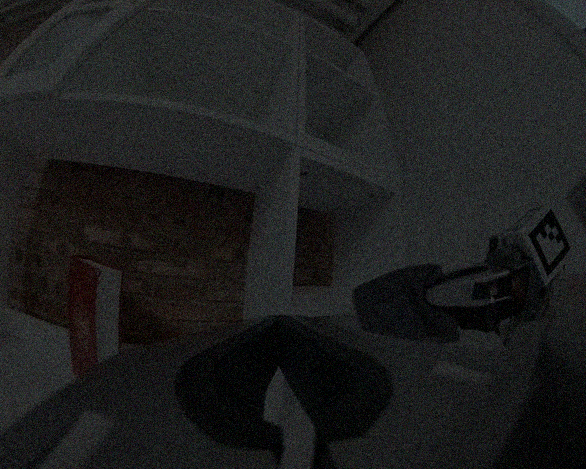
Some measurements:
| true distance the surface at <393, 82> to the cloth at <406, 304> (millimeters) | 1231 |
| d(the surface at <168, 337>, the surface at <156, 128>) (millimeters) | 503 |
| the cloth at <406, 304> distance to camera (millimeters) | 196 |
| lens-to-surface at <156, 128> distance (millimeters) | 215 |
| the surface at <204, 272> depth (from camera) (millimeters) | 461 |
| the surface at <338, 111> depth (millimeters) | 537 |
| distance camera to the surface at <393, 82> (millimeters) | 784 |
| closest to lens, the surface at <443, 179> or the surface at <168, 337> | surface at <168, 337> |
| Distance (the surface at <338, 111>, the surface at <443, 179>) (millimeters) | 495 |
